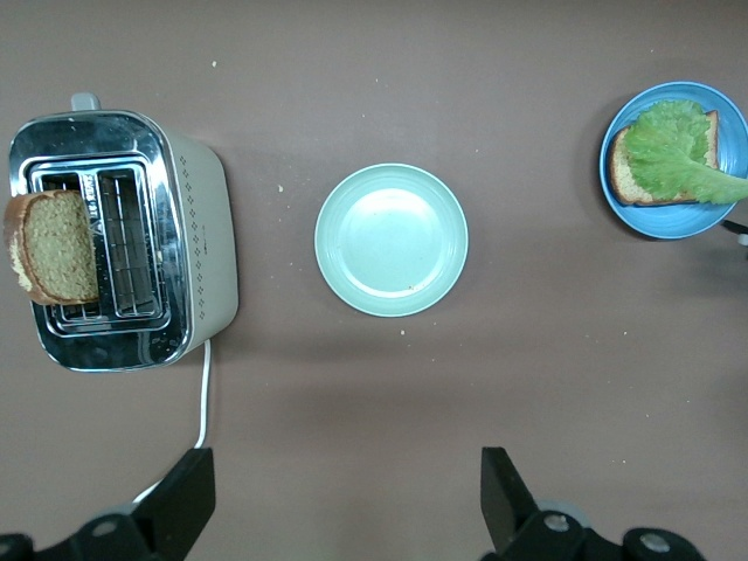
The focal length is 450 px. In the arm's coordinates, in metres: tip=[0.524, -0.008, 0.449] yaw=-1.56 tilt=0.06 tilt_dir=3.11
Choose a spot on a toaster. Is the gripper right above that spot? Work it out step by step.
Toaster: pixel (152, 186)
Where the gripper would land: (371, 281)
Error right in the image ≈ -0.199 m
Error up in the image ≈ 0.118 m
Image right, in the arm's axes = (cos(yaw), sin(yaw)) = (cos(-1.56), sin(-1.56)) = (0.011, -1.000)
Image up, in the arm's axes = (-sin(yaw), cos(yaw)) = (1.000, 0.011)
Move = error right × image right + error up × image up = -0.199 × (0.011, -1.000) + 0.118 × (1.000, 0.011) = (0.116, 0.200) m
Goal = tip + move = (0.524, -0.008) + (0.116, 0.200) = (0.640, 0.192) m
Distance to move = √(0.116² + 0.200²) = 0.231 m
Lined up (within 0.02 m)? 0.231 ≥ 0.02, so no
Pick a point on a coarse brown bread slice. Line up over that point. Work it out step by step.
Coarse brown bread slice: pixel (44, 224)
Where the gripper would land: (371, 281)
Error right in the image ≈ -0.282 m
Error up in the image ≈ 0.084 m
Image right, in the arm's axes = (cos(yaw), sin(yaw)) = (cos(-1.56), sin(-1.56)) = (0.011, -1.000)
Image up, in the arm's axes = (-sin(yaw), cos(yaw)) = (1.000, 0.011)
Move = error right × image right + error up × image up = -0.282 × (0.011, -1.000) + 0.084 × (1.000, 0.011) = (0.081, 0.283) m
Goal = tip + move = (0.524, -0.008) + (0.081, 0.283) = (0.605, 0.275) m
Distance to move = √(0.081² + 0.283²) = 0.294 m
Lined up before moving (within 0.02 m)? 0.294 ≥ 0.02, so no
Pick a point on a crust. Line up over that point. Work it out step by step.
Crust: pixel (16, 210)
Where the gripper would land: (371, 281)
Error right in the image ≈ -0.293 m
Error up in the image ≈ 0.096 m
Image right, in the arm's axes = (cos(yaw), sin(yaw)) = (cos(-1.56), sin(-1.56)) = (0.011, -1.000)
Image up, in the arm's axes = (-sin(yaw), cos(yaw)) = (1.000, 0.011)
Move = error right × image right + error up × image up = -0.293 × (0.011, -1.000) + 0.096 × (1.000, 0.011) = (0.093, 0.294) m
Goal = tip + move = (0.524, -0.008) + (0.093, 0.294) = (0.617, 0.286) m
Distance to move = √(0.093² + 0.294²) = 0.308 m
Lined up before moving (within 0.02 m)? 0.308 ≥ 0.02, so no
